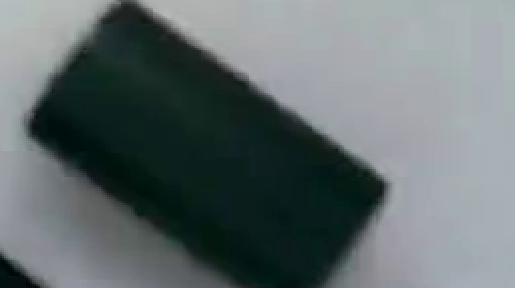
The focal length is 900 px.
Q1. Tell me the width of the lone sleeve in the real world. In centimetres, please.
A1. about 3.8 centimetres

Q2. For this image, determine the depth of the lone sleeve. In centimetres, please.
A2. about 18.9 centimetres

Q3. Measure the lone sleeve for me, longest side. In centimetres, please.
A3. about 7.1 centimetres

